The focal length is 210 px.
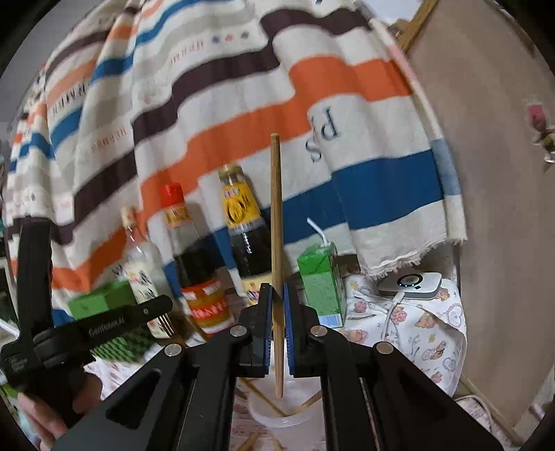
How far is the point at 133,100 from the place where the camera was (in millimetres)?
282

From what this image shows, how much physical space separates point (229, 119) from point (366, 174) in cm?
20.7

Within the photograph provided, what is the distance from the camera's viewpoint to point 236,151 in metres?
0.283

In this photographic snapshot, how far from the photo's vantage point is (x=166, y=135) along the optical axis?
0.311 m

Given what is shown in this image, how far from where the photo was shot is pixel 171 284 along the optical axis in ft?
1.080

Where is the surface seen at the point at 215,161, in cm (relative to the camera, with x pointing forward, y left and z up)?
(28.1, 8.9, 10.3)

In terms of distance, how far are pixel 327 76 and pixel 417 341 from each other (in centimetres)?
36.6

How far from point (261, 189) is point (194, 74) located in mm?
229

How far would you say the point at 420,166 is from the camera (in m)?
0.207

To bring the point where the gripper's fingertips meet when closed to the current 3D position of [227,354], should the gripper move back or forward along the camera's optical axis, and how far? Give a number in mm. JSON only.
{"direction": "back", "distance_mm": 66}

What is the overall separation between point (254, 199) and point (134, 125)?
284 millimetres

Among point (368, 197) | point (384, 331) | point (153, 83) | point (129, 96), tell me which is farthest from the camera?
point (129, 96)

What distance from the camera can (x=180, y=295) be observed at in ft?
1.084

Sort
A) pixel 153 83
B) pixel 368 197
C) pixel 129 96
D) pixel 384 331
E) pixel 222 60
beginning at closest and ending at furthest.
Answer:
pixel 368 197 < pixel 384 331 < pixel 222 60 < pixel 153 83 < pixel 129 96

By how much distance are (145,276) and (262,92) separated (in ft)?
1.124

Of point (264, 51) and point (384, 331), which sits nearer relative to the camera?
point (384, 331)

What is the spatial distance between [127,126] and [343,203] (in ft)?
1.513

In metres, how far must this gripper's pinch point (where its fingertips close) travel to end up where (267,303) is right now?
0.029

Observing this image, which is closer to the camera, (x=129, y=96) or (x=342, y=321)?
(x=342, y=321)

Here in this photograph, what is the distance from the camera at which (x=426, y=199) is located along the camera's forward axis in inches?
8.31

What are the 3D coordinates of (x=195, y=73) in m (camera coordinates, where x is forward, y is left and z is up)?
(0.252, 0.133, 0.259)

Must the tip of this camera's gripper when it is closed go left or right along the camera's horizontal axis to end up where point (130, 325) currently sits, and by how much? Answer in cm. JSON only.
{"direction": "left", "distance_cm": 9.9}

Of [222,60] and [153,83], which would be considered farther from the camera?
[153,83]

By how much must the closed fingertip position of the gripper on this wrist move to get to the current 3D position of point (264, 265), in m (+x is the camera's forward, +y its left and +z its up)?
(0.135, 0.018, -0.003)

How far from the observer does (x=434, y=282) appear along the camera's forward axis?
23.5 cm

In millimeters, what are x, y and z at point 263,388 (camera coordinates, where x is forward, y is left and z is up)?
(232, 19, -208)

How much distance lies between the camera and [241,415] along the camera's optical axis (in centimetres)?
27.0
